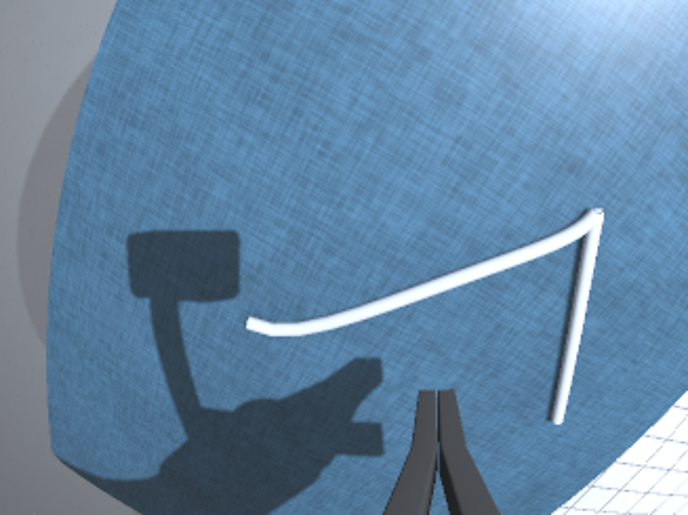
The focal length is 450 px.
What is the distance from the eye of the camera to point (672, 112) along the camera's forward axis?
0.15 m

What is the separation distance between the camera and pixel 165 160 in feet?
0.66

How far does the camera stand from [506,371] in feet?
0.70

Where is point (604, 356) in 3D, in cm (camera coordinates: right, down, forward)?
(13.1, 5.3, 19.9)

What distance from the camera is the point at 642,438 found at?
0.22m

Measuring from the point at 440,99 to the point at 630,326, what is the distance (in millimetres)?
146

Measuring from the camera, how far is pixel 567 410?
0.714ft

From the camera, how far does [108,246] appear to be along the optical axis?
0.23 m

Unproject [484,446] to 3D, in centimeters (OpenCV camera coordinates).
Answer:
(7.8, 11.2, 23.7)

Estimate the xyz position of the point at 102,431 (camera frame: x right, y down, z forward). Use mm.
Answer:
(-194, 135, 303)

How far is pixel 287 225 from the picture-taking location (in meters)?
0.20

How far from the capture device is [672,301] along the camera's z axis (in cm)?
18.1

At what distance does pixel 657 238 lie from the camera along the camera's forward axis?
0.557ft
